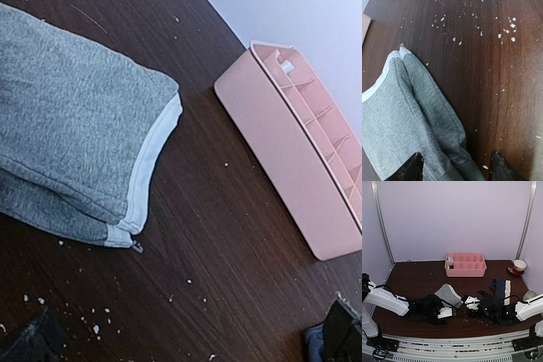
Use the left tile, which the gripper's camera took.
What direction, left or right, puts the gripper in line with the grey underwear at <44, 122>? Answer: Left
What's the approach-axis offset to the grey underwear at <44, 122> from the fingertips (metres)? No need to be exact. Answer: 0.15 m
